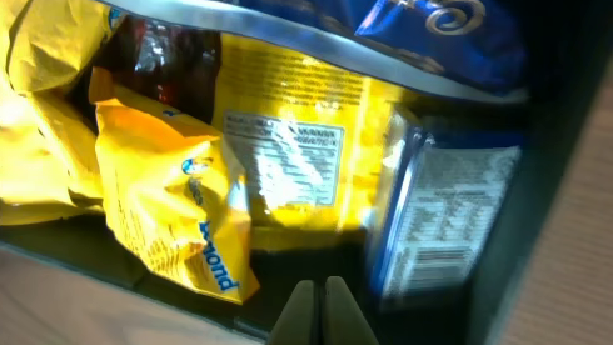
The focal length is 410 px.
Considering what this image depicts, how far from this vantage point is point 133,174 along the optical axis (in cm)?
12.2

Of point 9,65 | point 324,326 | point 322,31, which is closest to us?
point 324,326

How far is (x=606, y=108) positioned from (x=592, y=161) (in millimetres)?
22

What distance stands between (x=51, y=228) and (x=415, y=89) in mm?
154

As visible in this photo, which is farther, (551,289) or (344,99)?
(551,289)

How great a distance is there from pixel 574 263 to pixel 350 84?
0.13 metres

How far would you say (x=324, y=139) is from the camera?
13.5cm

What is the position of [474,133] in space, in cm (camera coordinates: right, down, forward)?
(4.9, -1.2, 11.7)

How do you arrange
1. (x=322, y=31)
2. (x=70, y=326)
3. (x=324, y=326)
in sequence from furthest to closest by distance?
1. (x=70, y=326)
2. (x=322, y=31)
3. (x=324, y=326)

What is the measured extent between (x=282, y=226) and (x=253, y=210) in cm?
1.3

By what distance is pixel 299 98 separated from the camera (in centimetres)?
13.1

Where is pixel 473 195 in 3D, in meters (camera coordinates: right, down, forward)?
(0.052, 0.007, 0.125)

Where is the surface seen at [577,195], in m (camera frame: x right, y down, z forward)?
(0.111, 0.009, 0.162)

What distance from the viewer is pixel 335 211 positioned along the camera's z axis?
0.15m

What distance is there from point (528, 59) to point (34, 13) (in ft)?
0.47

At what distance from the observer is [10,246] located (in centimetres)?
16.1

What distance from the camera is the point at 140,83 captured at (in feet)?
0.48

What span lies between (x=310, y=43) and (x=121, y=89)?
73 millimetres

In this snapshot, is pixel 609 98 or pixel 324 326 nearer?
pixel 324 326

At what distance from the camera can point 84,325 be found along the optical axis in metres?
0.30

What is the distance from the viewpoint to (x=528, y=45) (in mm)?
104

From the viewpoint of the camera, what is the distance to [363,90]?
0.13 meters

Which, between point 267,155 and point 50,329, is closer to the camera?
point 267,155
